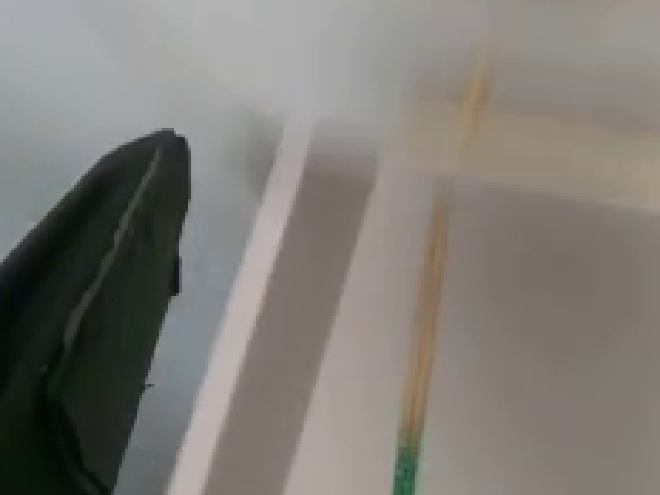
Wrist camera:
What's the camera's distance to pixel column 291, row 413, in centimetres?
About 59.0 cm
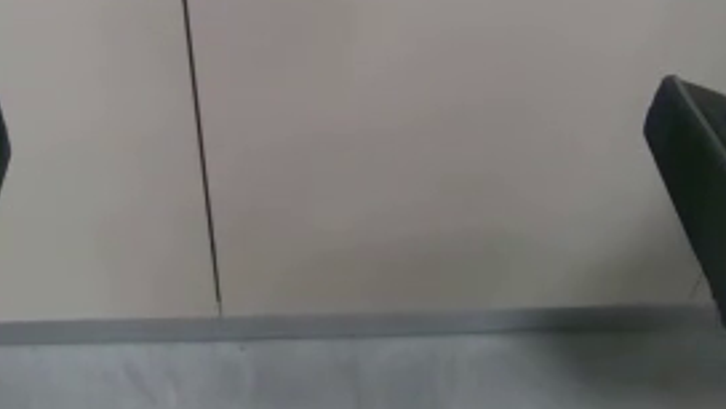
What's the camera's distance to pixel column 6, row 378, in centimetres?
About 76.5 cm
